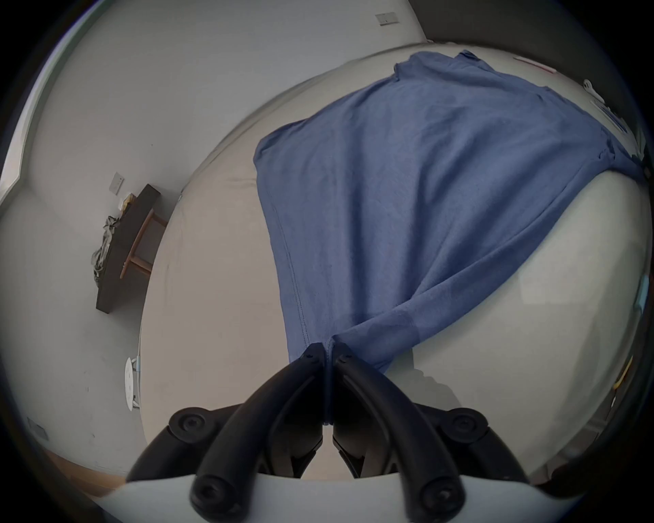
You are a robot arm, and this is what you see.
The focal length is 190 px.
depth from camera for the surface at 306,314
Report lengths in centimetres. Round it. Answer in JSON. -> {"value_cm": 16}
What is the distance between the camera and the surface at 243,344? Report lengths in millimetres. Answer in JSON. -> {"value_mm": 175}
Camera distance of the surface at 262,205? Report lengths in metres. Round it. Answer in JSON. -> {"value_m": 0.27}
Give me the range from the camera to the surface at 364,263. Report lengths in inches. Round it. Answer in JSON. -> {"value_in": 6}
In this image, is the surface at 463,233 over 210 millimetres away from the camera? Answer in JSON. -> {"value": false}
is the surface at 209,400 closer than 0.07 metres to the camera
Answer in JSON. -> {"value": false}
